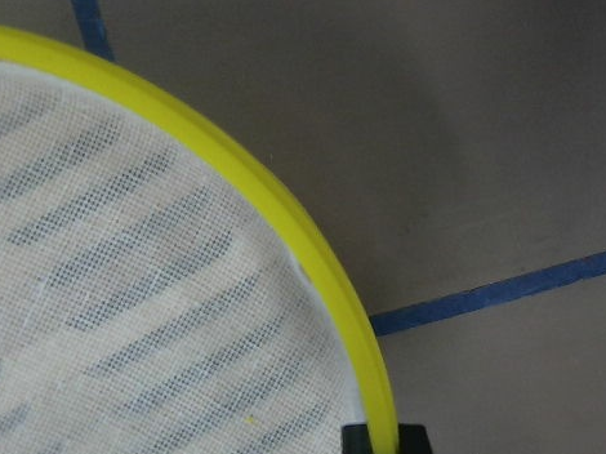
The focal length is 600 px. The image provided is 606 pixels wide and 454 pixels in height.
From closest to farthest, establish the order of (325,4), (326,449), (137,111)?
(137,111) < (326,449) < (325,4)

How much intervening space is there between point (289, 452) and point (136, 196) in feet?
0.299

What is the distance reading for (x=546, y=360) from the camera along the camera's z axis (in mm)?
261

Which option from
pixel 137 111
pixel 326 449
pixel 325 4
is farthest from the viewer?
pixel 325 4

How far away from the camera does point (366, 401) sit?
142 millimetres

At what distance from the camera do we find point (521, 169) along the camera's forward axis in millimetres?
252

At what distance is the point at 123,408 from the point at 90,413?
0.011m

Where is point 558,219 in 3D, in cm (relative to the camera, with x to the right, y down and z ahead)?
(11.1, -0.3, 25.4)

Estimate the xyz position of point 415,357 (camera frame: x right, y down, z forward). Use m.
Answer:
(0.050, 0.058, 0.262)

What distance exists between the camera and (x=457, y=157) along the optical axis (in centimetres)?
25.2

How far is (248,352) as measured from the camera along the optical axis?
18.7 cm

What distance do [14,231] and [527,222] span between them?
0.644 ft

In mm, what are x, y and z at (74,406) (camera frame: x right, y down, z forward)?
(-75, 59, 198)

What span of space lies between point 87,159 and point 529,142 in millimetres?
175

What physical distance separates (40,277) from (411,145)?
0.150m

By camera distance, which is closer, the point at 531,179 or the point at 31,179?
the point at 31,179

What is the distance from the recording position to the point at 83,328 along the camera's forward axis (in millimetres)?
194

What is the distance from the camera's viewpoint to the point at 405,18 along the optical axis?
0.247 meters

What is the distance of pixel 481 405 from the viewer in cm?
26.4

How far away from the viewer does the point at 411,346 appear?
0.261 meters

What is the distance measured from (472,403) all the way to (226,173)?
178 millimetres

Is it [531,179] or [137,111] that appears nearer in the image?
[137,111]

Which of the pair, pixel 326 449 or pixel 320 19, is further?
pixel 320 19
